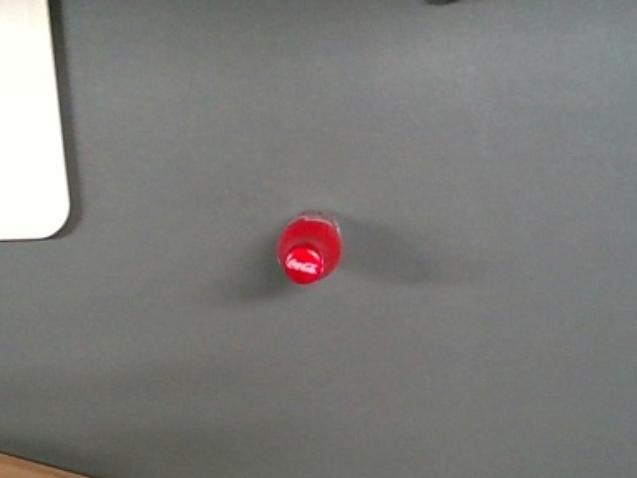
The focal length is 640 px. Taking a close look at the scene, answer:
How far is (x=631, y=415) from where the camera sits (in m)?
0.643

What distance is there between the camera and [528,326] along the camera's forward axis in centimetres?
63.5

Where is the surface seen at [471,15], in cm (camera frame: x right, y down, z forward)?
(14.2, -20.6, 60.6)

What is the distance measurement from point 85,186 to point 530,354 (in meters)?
0.472

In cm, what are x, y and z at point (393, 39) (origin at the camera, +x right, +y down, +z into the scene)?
(7.0, -18.5, 60.9)

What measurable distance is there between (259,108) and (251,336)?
0.731 feet

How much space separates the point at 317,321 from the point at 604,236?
293 mm

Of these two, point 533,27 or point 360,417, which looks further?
point 360,417

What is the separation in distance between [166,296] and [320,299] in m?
0.154

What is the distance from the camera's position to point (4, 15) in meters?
0.611

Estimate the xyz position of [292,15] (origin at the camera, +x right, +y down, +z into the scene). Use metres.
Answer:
(-0.024, -0.206, 0.608)

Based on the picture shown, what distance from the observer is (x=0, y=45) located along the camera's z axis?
0.614m

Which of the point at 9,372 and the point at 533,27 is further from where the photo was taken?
the point at 9,372

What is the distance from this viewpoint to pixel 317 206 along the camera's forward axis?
0.626m

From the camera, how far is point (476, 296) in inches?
24.90

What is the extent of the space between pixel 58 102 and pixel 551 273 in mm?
506

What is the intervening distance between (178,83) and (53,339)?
0.937 feet

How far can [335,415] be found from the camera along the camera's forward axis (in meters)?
0.648

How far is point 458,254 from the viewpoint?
629 millimetres

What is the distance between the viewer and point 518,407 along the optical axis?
2.113 ft
